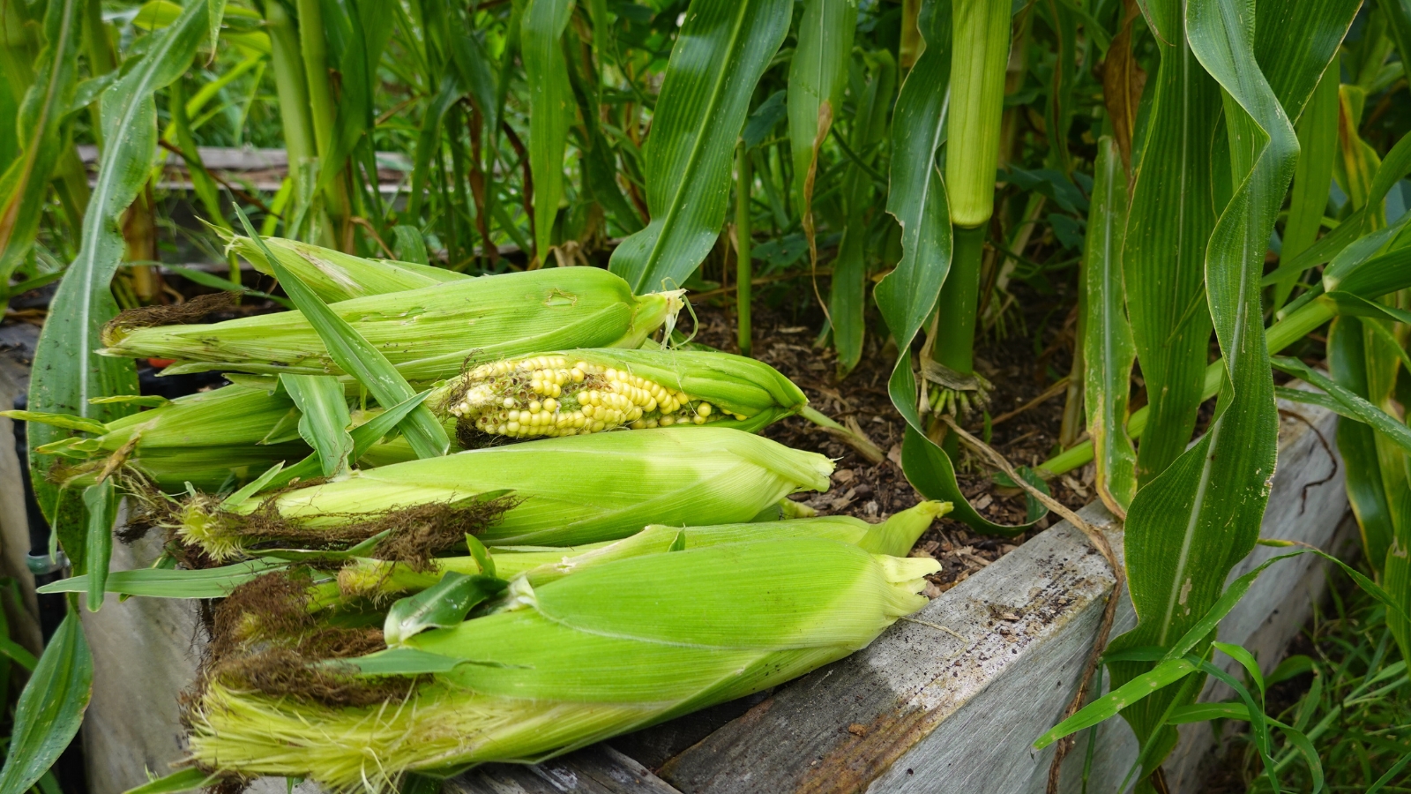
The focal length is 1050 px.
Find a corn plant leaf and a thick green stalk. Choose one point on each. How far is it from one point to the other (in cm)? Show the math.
Corn plant leaf: at (1108, 333), depth ≈ 54.3 cm
Thick green stalk: at (741, 246), depth ≈ 69.5 cm
Gap in the image plane ≈ 19.7 cm
Depth gap = 69.5 - 54.3 = 15.2 cm
Distance = √(gap in the image plane² + depth gap²) = √(19.7² + 15.2²) = 24.9 cm
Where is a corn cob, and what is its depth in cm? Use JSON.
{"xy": [575, 666], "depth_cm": 34.2}
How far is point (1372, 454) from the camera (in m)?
0.611
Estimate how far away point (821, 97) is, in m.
0.521
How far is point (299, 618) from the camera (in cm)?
35.0
